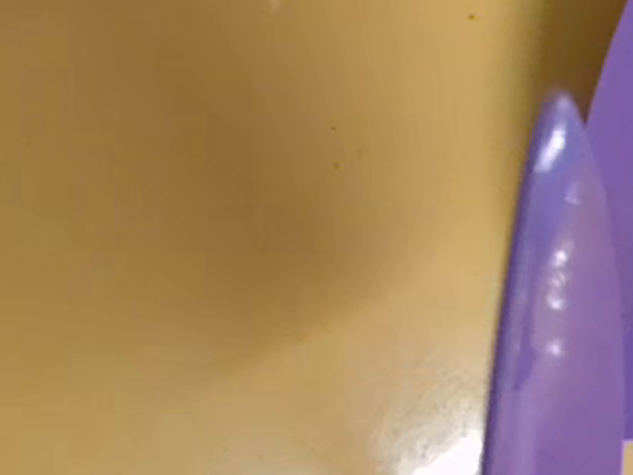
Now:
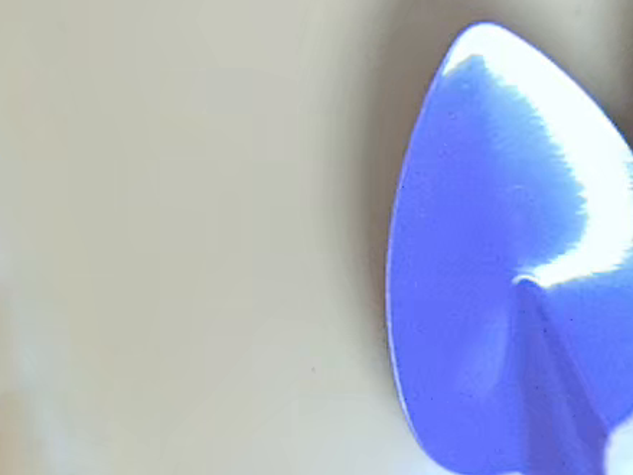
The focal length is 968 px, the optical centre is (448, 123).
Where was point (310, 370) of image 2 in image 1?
out of view
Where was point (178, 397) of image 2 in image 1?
out of view
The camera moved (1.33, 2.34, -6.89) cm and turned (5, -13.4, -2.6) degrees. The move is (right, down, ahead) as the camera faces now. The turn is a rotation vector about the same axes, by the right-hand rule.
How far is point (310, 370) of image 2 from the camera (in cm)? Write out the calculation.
Same point in image 1: out of view, so can't triangulate
Depth ≈ 22.6 cm
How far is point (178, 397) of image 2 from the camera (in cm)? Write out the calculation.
Same point in image 1: out of view, so can't triangulate
Depth ≈ 21.9 cm
